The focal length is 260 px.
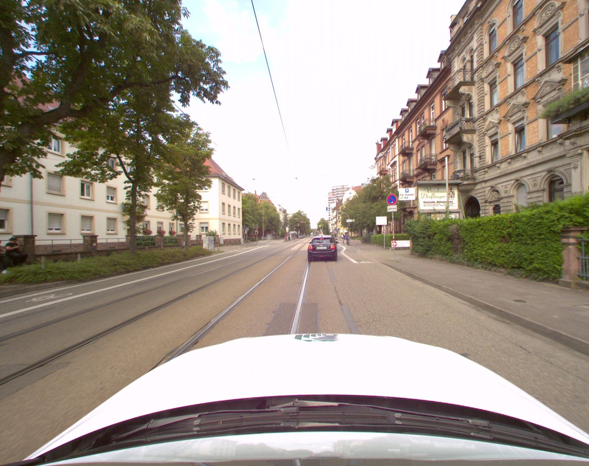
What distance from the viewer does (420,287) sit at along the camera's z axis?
7.53m

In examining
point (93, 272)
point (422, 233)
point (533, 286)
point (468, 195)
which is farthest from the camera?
point (468, 195)

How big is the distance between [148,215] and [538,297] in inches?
1401

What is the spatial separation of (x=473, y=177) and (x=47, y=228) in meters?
31.8

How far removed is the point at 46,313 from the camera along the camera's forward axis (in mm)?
5856

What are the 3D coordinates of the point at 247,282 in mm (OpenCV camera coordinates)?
(-1515, 1607, 8924)

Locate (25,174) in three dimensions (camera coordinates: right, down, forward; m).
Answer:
(-8.82, -1.91, 9.41)

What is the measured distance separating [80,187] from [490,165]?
106 ft

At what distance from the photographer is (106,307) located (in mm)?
6197

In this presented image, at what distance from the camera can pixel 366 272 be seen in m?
10.8

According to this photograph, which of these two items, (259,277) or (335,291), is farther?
(259,277)

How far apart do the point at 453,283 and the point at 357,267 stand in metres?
5.24

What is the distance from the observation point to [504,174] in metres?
16.1

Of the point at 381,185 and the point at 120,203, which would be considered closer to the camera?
the point at 120,203

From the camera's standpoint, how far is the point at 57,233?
21854 mm

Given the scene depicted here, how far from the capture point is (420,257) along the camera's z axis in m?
14.7

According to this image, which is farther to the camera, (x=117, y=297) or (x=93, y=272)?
(x=93, y=272)

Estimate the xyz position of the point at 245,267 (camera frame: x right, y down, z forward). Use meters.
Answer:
(-2.40, 1.70, 13.60)

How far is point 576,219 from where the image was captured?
577cm

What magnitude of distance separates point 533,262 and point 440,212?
9647 mm

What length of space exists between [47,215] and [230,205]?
2487 cm

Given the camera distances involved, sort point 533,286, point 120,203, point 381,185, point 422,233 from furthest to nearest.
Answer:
point 381,185 > point 120,203 > point 422,233 > point 533,286

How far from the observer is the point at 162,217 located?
117ft
